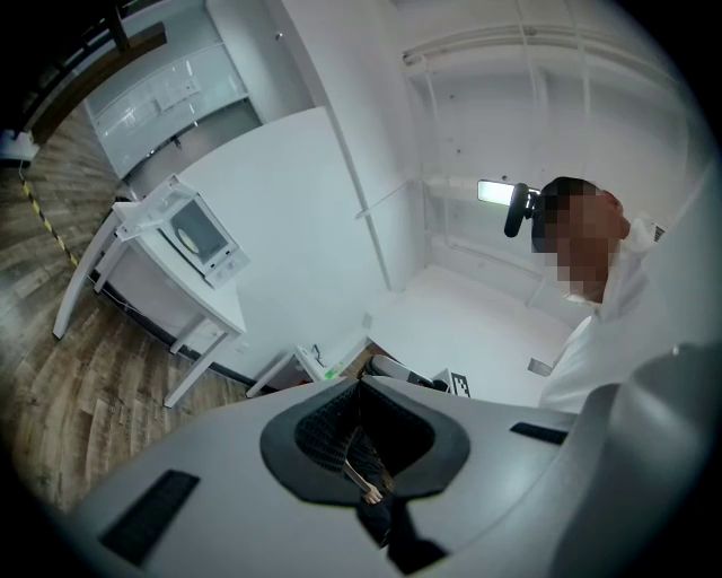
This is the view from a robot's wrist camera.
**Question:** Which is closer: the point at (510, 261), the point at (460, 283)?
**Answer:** point at (510, 261)

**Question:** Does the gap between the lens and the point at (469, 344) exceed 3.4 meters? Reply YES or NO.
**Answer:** NO

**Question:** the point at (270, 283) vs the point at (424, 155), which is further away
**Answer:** point at (424, 155)

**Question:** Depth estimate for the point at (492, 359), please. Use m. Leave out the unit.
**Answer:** 1.63

